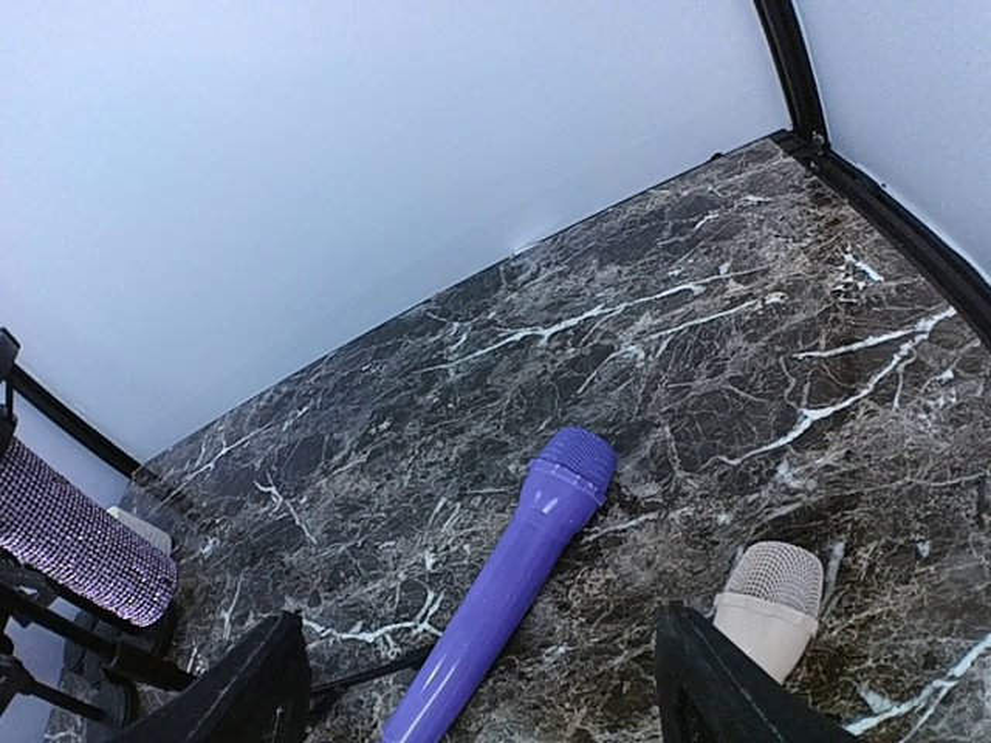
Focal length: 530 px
quick check: the microphone at (768,602) left or right of the tool tip
Options: right | left

right

How far is the microphone at (768,602) from where the picture was taken?
Options: 0.179 m | 0.316 m

0.179 m

